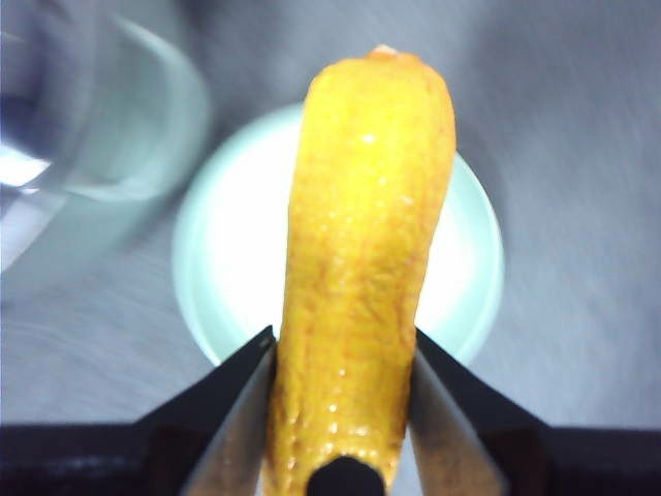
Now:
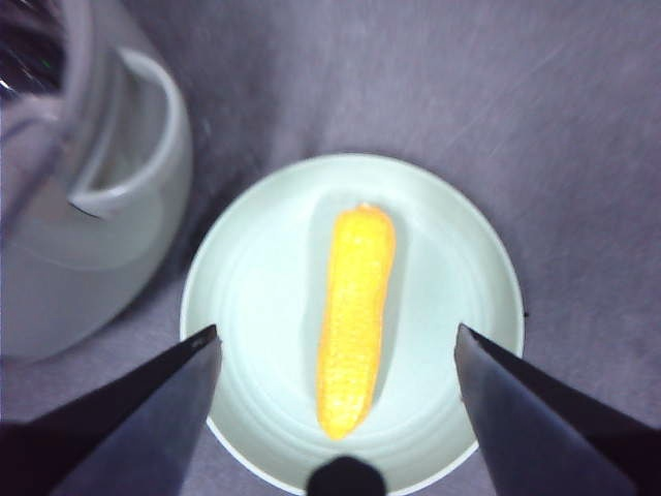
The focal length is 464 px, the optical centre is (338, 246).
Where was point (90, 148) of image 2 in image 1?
[83, 139]
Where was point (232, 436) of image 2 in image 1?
hidden
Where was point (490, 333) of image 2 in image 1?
[470, 287]
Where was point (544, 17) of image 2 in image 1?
out of view
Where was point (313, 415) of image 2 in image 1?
hidden
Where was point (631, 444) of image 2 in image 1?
on the gripper
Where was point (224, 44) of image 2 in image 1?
out of view
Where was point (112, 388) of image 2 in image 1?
on the gripper
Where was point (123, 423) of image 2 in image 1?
on the gripper
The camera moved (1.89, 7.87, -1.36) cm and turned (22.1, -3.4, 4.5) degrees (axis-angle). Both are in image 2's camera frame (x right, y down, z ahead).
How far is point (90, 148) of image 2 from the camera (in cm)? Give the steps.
In image 1: (83, 139)
Lens distortion: small
Corrected for the turn = (83, 139) rotated by (-22.1, 3.4, -4.5) degrees = (119, 339)
Shift in y = 339 − 148 = 191 px
Pixels from centre = 339 − 246 = 93 px
Depth = (focal length × move down − pixels from centre × move ahead) / shift = (464 × 7.87 − 93 × (-1.36)) / 191 = (3651.68 − (-126.48)) / 191 = 3778.16 / 191 = 19.8 cm
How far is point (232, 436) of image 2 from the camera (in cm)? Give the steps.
In image 1: hidden, so can't triangulate
Depth by eye ≈ 26.7 cm
